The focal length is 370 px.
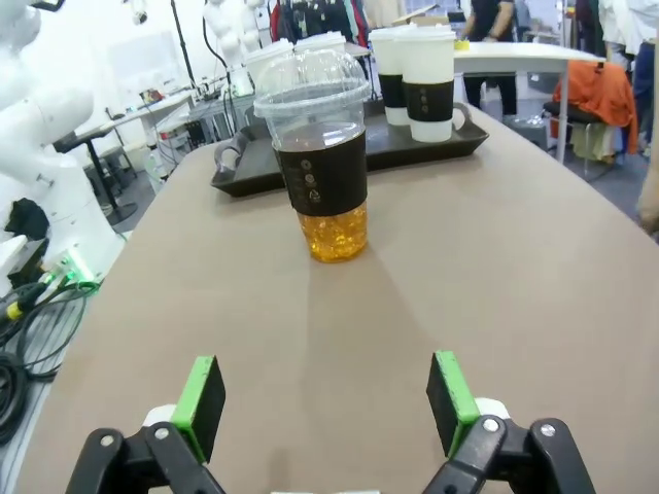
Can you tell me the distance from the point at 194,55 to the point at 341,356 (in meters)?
2.537

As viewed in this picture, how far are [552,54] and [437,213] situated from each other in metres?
1.827

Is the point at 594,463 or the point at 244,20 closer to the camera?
the point at 594,463

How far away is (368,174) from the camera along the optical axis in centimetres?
47.9

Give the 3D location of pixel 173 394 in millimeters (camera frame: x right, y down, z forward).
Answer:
(-113, 99, 240)

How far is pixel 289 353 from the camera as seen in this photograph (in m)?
0.258

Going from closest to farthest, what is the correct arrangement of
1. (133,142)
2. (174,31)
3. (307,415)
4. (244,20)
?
(307,415) → (174,31) → (244,20) → (133,142)

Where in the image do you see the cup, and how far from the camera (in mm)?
(314,155), 265 mm

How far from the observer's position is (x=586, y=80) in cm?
198.2

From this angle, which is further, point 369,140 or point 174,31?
point 174,31

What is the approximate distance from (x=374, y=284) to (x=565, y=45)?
214.51 inches

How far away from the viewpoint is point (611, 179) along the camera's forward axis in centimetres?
203.7

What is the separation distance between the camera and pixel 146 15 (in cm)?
189.8

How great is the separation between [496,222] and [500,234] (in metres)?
0.021

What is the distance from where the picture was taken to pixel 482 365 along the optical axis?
218mm

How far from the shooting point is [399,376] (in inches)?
8.92

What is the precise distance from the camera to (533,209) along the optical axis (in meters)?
0.348

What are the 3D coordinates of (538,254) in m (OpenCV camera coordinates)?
(0.182, -0.002, 0.292)
